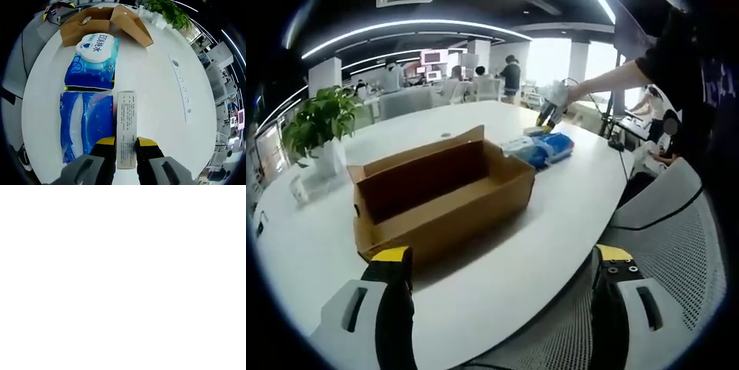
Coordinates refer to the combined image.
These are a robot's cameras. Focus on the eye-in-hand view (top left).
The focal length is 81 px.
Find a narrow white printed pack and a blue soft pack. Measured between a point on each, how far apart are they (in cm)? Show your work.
Narrow white printed pack: at (126, 115), depth: about 11.2 cm
Blue soft pack: at (86, 123), depth: about 9.4 cm
Offset in the image plane: about 5.2 cm
Depth offset = 11.2 - 9.4 = 1.8 cm
Distance = sqrt(offset in the image plane^2 + depth offset^2) = sqrt(5.2^2 + 1.8^2) = 5.5 cm
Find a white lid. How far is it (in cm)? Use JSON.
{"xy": [94, 59], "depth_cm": 11.4}
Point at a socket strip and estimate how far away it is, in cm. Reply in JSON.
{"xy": [180, 86], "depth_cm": 25.6}
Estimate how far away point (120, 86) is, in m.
0.188
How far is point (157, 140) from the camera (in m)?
0.177
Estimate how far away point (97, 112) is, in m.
0.107
